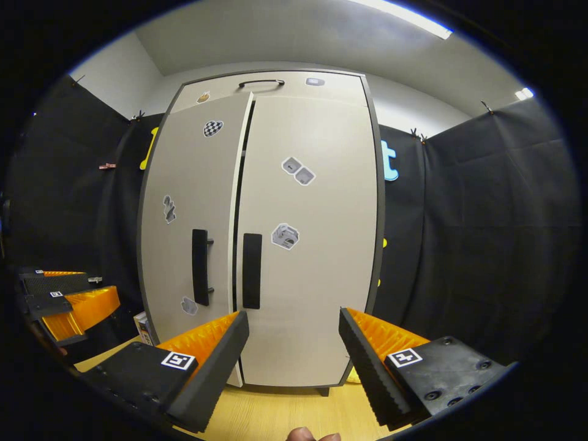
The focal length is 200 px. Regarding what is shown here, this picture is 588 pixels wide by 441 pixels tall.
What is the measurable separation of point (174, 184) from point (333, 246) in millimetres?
308

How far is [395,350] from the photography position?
6.9cm

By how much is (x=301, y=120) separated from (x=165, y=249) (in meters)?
0.37

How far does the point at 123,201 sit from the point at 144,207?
0.61 meters

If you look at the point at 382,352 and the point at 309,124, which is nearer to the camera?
the point at 382,352

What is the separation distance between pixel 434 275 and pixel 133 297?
1541 millimetres

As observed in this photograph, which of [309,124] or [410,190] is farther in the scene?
[410,190]

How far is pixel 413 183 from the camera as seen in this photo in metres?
1.03

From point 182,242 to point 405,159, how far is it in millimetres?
1265

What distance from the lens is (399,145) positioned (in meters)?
1.06

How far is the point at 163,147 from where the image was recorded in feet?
1.07

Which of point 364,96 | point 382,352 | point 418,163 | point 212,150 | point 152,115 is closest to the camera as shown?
point 382,352

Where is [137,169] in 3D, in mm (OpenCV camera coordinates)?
(-770, -291, 714)

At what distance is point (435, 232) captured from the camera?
0.92 meters

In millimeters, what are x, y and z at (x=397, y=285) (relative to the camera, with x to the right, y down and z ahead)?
(616, 427, 989)

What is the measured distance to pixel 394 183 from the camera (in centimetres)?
102.0

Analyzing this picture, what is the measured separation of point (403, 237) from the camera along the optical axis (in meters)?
1.01

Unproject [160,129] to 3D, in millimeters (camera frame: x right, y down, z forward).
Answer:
(-307, -243, 332)

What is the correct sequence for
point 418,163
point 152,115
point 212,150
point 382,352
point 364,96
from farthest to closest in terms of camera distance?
point 418,163
point 152,115
point 364,96
point 212,150
point 382,352

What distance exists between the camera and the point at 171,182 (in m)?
0.31

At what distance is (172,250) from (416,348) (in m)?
0.37

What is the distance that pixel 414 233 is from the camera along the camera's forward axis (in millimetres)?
1012
